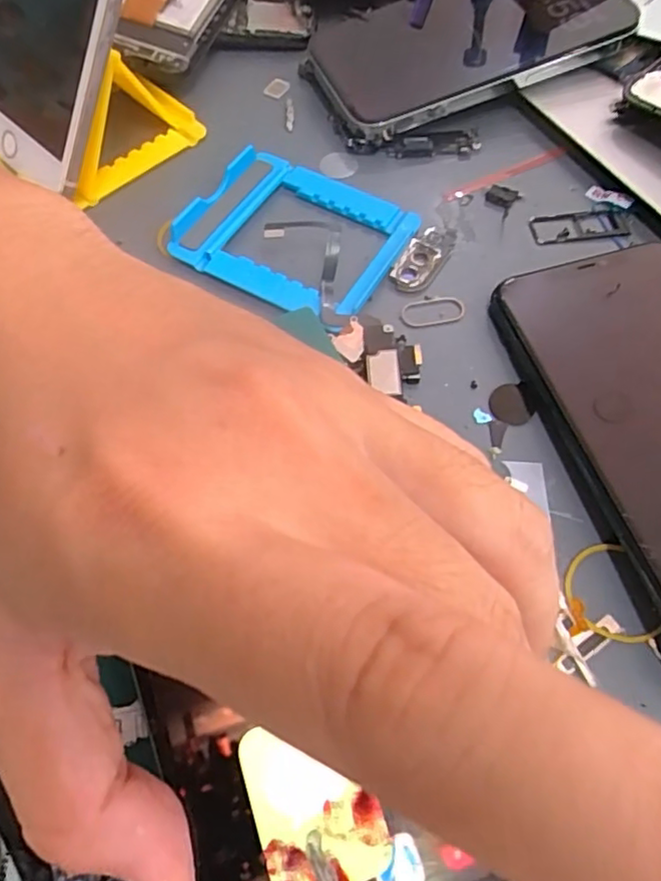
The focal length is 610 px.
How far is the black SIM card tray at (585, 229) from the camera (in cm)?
25.3
